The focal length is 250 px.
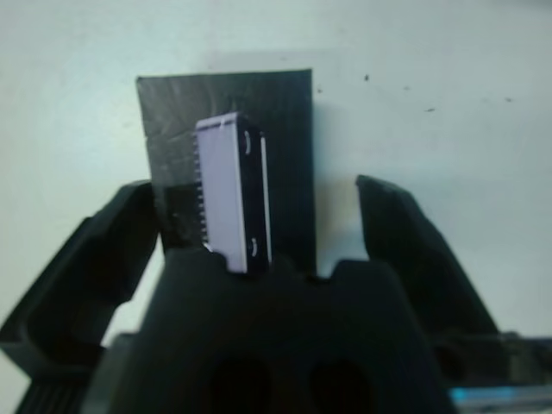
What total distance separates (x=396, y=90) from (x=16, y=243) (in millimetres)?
173

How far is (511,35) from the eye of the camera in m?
0.094

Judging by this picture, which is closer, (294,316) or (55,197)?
(294,316)

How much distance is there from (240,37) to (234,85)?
0.029 meters

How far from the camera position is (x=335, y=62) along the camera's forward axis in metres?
0.098

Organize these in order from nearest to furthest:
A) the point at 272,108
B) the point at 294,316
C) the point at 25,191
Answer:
the point at 294,316, the point at 272,108, the point at 25,191

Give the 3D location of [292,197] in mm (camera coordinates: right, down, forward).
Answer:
(11, -4, 92)

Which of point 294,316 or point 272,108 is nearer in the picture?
point 294,316

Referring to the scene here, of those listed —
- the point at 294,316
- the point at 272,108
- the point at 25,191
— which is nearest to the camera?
the point at 294,316

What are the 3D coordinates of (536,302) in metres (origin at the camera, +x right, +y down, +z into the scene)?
(0.132, 0.045, 0.118)

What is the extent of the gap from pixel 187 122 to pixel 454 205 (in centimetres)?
11.2

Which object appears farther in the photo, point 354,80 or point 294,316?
point 354,80

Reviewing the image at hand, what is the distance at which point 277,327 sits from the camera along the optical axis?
4.5 cm

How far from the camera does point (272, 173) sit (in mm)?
89

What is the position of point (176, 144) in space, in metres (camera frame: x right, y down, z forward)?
(-0.029, -0.022, 0.085)

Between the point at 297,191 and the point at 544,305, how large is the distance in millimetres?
139

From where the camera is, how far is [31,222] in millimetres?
109

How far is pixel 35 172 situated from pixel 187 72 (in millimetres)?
76

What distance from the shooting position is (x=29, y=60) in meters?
0.100

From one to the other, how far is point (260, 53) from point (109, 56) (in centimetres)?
6.0

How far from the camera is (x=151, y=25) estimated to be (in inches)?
3.80

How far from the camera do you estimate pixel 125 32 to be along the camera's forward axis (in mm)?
98

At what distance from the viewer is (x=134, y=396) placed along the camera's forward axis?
0.118ft
